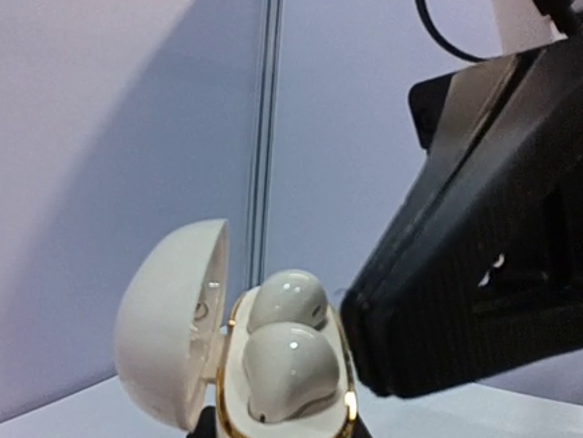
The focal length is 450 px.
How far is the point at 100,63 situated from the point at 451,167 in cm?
60.9

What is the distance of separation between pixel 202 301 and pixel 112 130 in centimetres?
59.9

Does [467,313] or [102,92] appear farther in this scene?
[102,92]

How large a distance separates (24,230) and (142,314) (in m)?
0.535

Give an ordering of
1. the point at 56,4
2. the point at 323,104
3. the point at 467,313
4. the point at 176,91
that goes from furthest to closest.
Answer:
1. the point at 323,104
2. the point at 176,91
3. the point at 56,4
4. the point at 467,313

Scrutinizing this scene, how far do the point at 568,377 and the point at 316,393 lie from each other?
857mm

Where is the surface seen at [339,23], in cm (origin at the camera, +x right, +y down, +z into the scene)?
(9.7, -38.2, 83.1)

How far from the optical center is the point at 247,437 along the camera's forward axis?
2.43 inches

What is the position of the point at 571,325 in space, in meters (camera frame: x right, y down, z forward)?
(0.050, 0.019, 0.069)

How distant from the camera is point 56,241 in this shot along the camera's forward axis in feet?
1.825

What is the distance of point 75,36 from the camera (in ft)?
1.695

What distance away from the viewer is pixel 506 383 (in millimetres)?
761

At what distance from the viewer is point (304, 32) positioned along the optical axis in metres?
0.871

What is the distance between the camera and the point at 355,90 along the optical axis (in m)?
0.836

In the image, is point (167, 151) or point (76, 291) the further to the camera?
point (167, 151)

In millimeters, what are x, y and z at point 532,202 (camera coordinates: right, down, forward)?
(37, -2, 62)

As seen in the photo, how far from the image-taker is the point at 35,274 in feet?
1.742

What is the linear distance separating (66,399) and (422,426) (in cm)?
51.9

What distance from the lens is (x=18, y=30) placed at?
1.449 feet

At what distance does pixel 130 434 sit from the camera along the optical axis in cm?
52.9

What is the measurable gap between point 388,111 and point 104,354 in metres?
0.649

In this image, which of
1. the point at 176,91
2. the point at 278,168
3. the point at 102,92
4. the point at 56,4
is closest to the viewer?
the point at 56,4

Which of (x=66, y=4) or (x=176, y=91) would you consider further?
(x=176, y=91)
